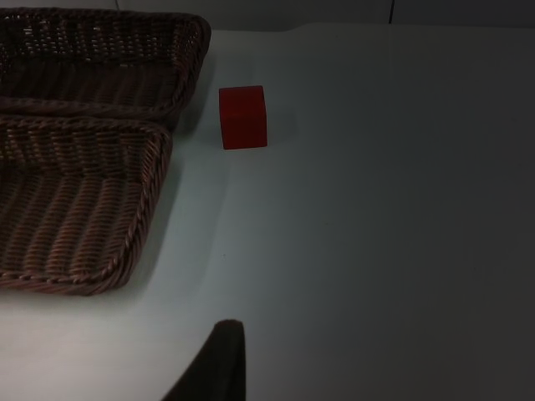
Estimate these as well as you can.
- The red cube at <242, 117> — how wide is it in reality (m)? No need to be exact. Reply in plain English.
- My estimate is 0.05 m.
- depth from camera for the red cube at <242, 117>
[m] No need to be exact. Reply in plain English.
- 0.54 m.
